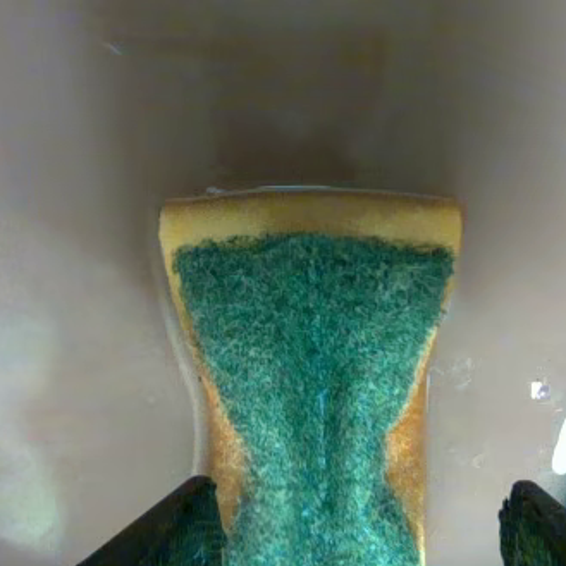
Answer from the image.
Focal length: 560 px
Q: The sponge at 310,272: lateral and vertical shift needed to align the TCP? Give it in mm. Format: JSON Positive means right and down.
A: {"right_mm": -7, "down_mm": -39}
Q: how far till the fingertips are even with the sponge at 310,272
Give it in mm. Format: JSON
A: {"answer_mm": 11}
